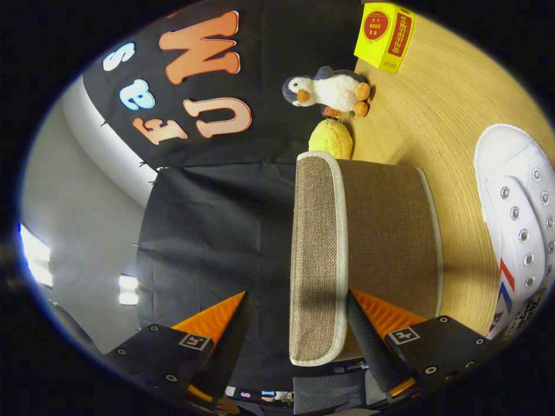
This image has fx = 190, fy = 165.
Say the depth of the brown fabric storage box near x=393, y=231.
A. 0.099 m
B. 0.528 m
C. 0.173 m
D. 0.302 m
C.

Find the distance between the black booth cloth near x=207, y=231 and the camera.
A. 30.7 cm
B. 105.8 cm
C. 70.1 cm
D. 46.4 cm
B.

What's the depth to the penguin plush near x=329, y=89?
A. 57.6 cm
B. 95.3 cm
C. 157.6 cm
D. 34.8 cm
D.

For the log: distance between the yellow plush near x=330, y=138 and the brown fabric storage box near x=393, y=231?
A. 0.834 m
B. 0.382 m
B.

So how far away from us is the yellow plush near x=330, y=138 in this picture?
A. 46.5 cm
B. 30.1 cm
A.

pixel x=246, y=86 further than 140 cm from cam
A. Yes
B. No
B.

